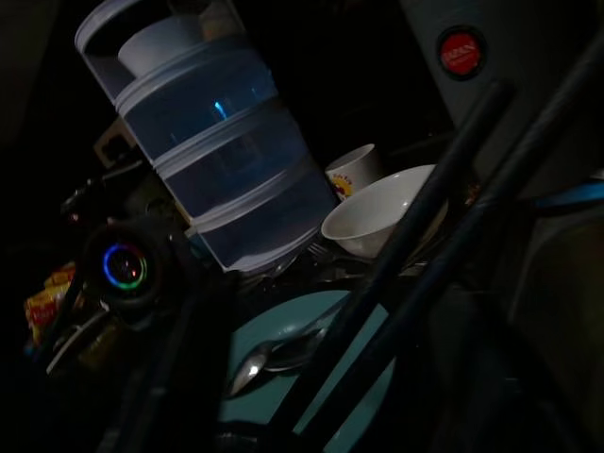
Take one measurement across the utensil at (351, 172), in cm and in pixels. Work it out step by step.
Real size ≈ 7.7 cm
Opposite edges: (332, 183), (378, 158)
Apparent size = √((378 − 332)² + (183 − 158)²) = 52 px
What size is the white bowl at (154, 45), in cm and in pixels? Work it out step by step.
Real size ≈ 11.8 cm
Opposite edges: (123, 63), (198, 21)
Apparent size = √((198 − 123)² + (63 − 21)²) = 86 px
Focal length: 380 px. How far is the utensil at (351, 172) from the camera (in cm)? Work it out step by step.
Distance = focal length × real size ÷ apparent size = 380 × 7.7 ÷ 52 = 56.3 cm
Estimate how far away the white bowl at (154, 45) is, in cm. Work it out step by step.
Distance = focal length × real size ÷ apparent size = 380 × 11.8 ÷ 86 = 52.1 cm
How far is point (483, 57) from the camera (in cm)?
33.5
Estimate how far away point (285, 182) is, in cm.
55.1
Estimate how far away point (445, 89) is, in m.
0.381
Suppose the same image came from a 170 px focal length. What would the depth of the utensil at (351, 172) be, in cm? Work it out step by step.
Distance = focal length × real size ÷ apparent size = 170 × 7.7 ÷ 52 = 25.2 cm
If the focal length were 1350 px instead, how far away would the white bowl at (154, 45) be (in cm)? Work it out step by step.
Distance = focal length × real size ÷ apparent size = 1350 × 11.8 ÷ 86 = 185.2 cm
